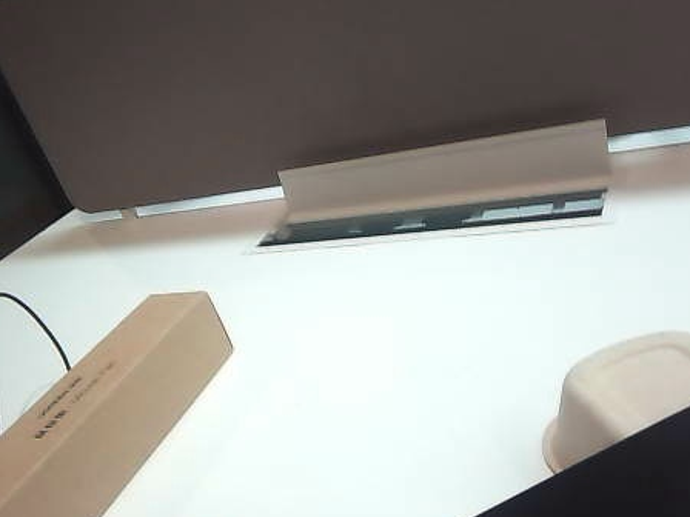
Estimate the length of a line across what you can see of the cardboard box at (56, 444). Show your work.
Actual size ~ 9.0 cm
Edge pixels: (25, 412), (111, 501)
Size in the image = sqrt((111 - 25)**2 + (501 - 412)**2) = 124 px
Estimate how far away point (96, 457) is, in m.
0.488
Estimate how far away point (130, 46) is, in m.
0.866
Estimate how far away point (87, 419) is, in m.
0.483
